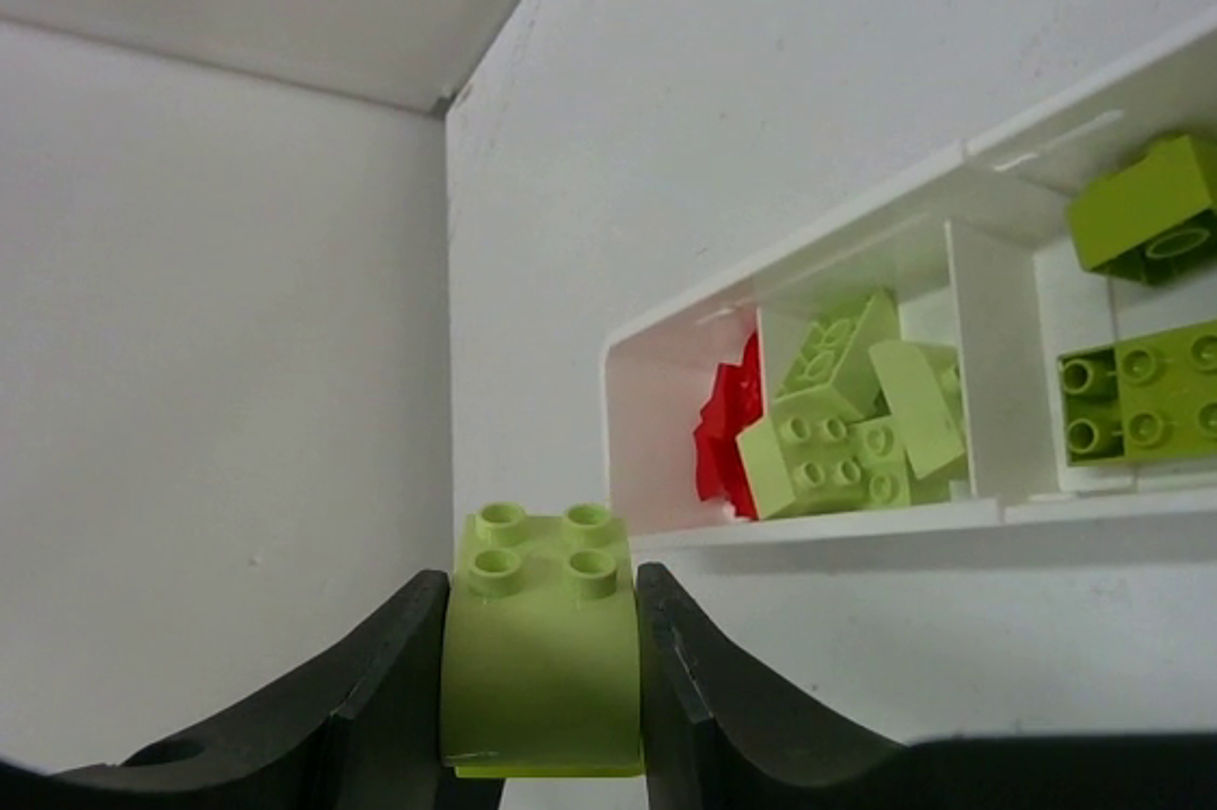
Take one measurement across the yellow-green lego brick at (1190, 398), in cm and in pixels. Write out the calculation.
Actual size ≈ 3.1 cm
Opposite edges: (1183, 327), (1196, 453)
Size in pixels = √((1196 − 1183)² + (453 − 327)²) = 127 px
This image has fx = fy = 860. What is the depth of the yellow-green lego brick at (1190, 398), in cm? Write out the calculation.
Depth = focal length × actual size ÷ size in pixels = 860 × 3.1 ÷ 127 = 21.0 cm
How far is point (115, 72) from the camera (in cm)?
75.1
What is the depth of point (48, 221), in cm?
71.4
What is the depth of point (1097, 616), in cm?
24.4
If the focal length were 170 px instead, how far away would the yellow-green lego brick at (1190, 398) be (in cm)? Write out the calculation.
Depth = focal length × actual size ÷ size in pixels = 170 × 3.1 ÷ 127 = 4.1 cm
